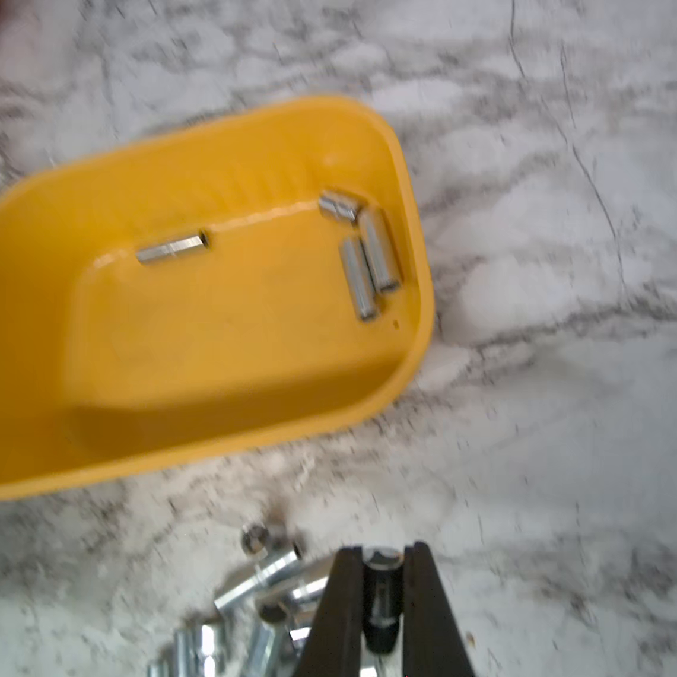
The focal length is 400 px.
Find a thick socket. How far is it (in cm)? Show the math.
Pixel: (274, 567)
Edge pixels: (214, 602), (300, 551)
Size in the image = √((300 - 214)² + (602 - 551)²) = 100 px
True size ≈ 5.2 cm
Depth = focal length · true size / size in the image = 400 · 5.2 / 100 = 20.8 cm
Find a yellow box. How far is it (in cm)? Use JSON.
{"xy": [112, 366], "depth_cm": 25.5}
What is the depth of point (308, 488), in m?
0.22
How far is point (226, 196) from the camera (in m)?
0.26
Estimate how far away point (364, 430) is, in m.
0.22
